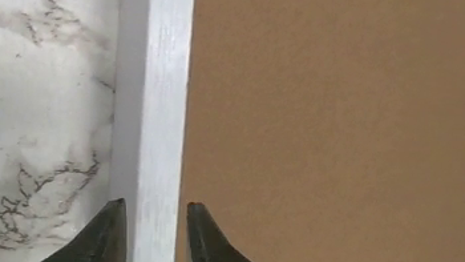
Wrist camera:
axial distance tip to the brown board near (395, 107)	101 millimeters
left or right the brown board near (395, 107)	right
